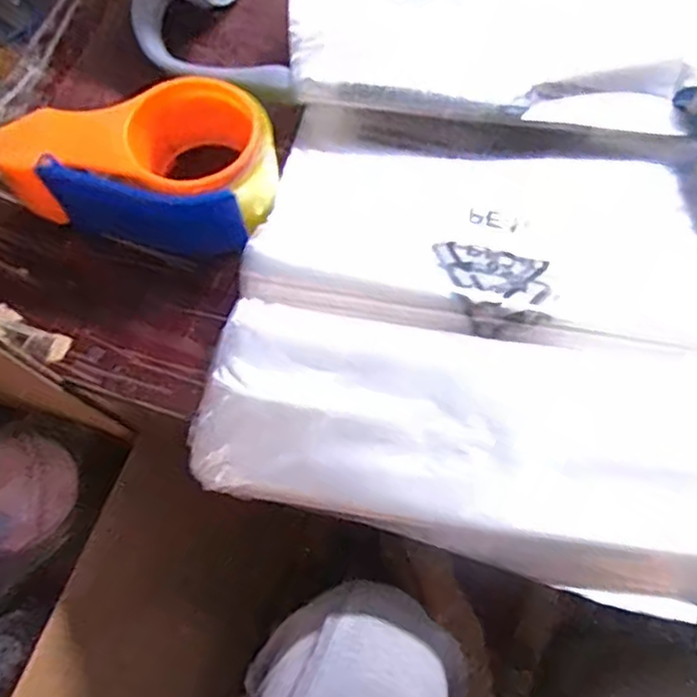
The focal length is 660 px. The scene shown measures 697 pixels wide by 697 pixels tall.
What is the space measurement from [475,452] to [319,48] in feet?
0.96

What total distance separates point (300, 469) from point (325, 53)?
28.2 cm

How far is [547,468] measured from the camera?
36.4 centimetres

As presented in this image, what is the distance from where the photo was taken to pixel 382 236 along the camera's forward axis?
0.42 m

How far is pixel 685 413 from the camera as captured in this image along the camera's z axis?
36.2 cm

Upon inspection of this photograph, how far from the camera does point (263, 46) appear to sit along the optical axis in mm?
548

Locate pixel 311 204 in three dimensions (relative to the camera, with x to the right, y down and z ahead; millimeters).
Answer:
(-21, -93, 436)

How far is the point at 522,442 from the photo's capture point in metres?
0.37

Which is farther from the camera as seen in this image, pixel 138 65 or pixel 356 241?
pixel 138 65

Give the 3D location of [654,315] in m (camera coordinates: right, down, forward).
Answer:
(0.189, -0.020, 0.391)

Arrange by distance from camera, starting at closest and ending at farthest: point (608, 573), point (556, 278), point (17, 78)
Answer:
point (608, 573) → point (556, 278) → point (17, 78)

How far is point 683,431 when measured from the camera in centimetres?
35.9

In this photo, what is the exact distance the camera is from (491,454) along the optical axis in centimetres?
37.2

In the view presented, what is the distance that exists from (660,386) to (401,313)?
0.517ft

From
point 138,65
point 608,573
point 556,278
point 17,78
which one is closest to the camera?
point 608,573

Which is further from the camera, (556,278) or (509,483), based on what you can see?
(556,278)

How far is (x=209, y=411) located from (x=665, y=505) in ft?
0.87

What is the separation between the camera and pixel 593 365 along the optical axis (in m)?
0.37

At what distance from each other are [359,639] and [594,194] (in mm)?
329

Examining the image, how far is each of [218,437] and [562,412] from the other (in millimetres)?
198

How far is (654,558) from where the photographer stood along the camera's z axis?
34.6 centimetres

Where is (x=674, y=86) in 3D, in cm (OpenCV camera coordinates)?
(23.2, -18.5, 45.4)
